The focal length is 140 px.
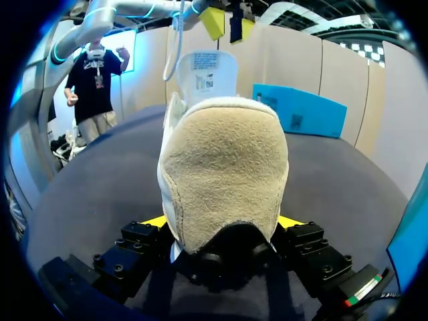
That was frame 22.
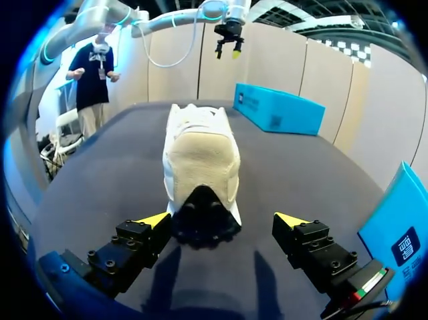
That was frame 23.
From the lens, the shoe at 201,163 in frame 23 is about 10 cm away.
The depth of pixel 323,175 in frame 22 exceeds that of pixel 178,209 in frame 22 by 15 cm.
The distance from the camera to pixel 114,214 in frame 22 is 13 cm.
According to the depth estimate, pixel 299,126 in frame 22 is 39 cm from the camera.
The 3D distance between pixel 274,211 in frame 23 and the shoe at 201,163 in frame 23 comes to 14 cm.
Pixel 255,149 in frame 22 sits 6 cm from the camera.
